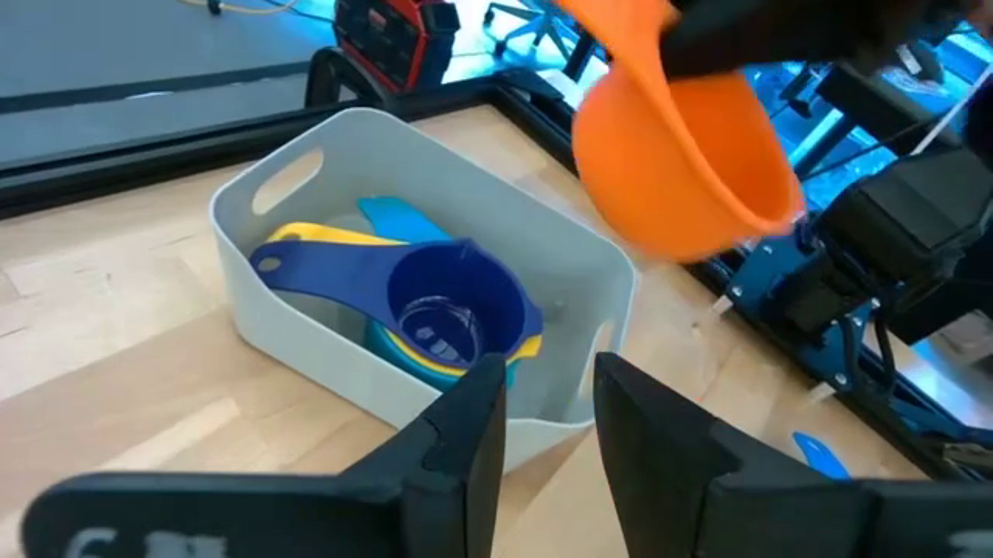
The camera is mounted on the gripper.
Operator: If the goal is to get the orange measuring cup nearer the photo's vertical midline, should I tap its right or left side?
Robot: right
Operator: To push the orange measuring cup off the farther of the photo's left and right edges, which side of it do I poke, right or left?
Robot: right
